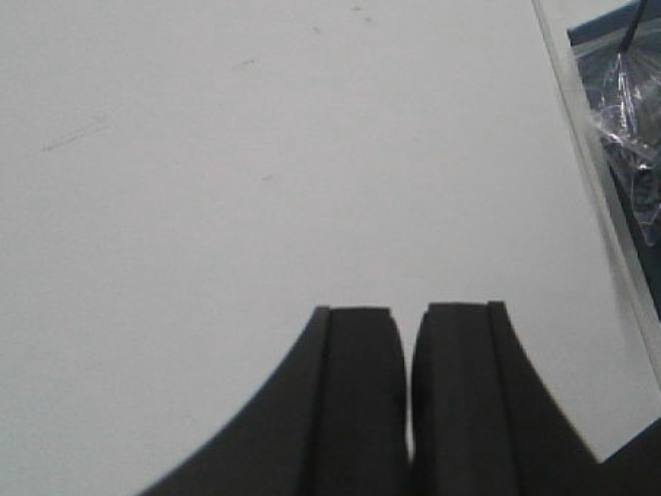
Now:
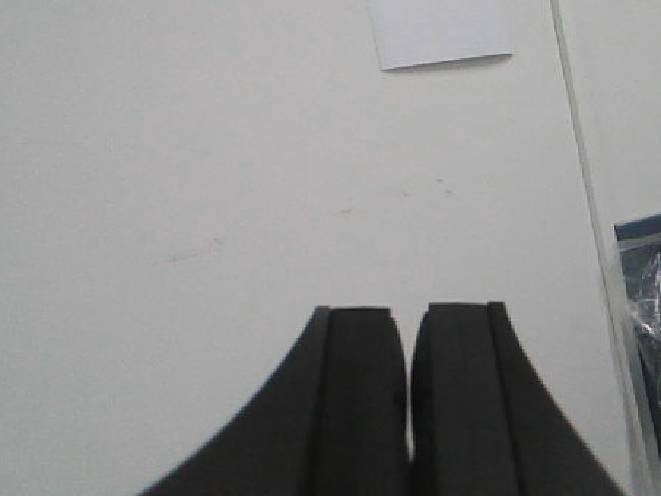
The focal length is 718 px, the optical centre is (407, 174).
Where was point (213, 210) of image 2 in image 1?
[82, 85]
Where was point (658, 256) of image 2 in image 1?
[619, 56]
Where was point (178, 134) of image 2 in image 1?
out of view
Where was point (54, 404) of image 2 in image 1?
out of view
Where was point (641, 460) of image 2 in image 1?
[622, 275]
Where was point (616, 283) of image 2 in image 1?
[576, 95]
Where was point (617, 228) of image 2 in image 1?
[571, 32]
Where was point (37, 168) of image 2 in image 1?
out of view
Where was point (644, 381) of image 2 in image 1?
[617, 194]
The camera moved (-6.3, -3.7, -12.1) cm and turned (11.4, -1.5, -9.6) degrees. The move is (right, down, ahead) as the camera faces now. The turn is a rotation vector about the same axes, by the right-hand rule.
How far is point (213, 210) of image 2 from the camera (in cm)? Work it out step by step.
In image 1: (82, 85)
Lens distortion: small
With the camera's turn undone = (82, 85) rotated by (-11.4, 1.5, 9.6) degrees = (115, 178)
Parallax in x = 115 − 213 = -98 px
Pixels from centre = 115 − 407 = -292 px
Depth = (focal length × move right − pixels from centre × move ahead) / parallax = (718 × (-6.3) − (-292) × (-12.1)) / (-98) = (-4523.4 − 3533.2) / (-98) = -8056.6 / (-98) = 82.2 cm
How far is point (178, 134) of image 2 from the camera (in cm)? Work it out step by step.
In image 1: out of view, so can't triangulate
Depth by eye ≈ 81.6 cm
